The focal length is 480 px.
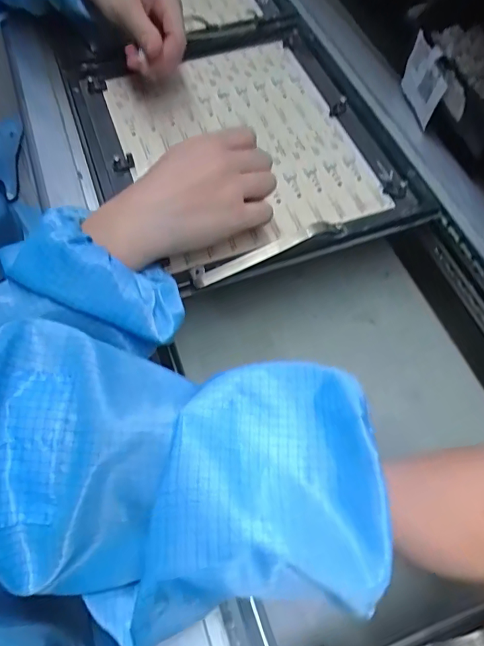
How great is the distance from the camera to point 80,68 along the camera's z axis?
0.515m

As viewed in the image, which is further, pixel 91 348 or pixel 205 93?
pixel 205 93

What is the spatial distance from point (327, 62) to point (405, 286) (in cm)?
24.8

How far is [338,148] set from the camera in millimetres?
450

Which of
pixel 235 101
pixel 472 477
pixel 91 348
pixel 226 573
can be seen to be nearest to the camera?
pixel 226 573

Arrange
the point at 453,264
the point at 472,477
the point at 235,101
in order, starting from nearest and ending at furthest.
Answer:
the point at 472,477 < the point at 453,264 < the point at 235,101

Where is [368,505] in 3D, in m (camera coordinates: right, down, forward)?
(0.059, 0.084, 0.221)

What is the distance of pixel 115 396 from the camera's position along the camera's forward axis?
0.259 m

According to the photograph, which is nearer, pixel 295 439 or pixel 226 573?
pixel 226 573

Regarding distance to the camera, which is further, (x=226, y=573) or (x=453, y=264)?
(x=453, y=264)

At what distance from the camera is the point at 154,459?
9.58 inches

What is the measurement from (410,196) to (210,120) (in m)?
0.211

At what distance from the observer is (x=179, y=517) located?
225 millimetres

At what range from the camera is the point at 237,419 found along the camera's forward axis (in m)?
0.249

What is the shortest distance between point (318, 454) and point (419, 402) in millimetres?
240

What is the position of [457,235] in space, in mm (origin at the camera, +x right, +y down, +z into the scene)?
(184, -75, 408)

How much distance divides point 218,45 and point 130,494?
1.613 feet

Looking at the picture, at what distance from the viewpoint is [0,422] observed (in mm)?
252

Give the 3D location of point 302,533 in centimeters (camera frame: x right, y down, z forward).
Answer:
(2.8, 9.7, 22.0)

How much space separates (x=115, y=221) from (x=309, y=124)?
23.4 centimetres

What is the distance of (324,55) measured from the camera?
498 mm

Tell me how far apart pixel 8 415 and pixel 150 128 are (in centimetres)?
32.9

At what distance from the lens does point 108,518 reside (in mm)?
257
